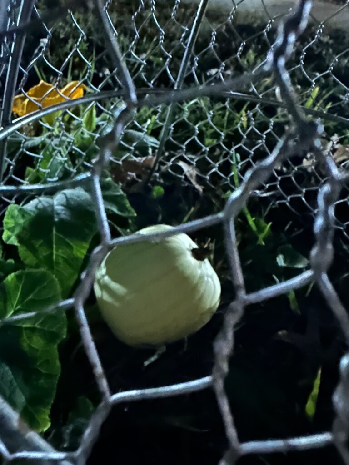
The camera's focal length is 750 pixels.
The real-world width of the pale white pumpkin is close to 131 mm.
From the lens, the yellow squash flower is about 1014 mm away.
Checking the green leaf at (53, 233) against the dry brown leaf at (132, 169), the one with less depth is the green leaf.
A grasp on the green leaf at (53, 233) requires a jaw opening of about 102 mm.
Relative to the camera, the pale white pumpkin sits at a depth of 780 mm.
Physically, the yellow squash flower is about 108 mm in length.
